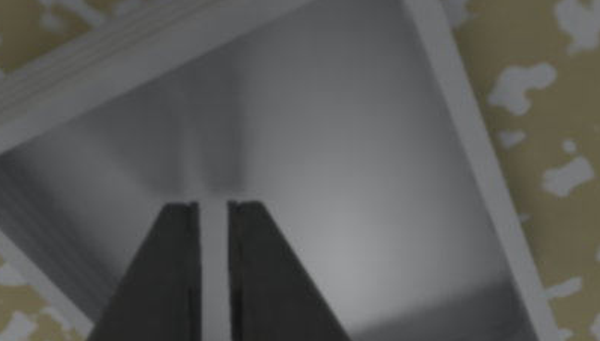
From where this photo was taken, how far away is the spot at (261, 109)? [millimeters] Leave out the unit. 129
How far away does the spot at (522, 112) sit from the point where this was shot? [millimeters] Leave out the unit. 140
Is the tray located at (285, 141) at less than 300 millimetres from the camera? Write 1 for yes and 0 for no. 1
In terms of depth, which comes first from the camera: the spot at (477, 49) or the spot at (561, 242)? spot at (477, 49)
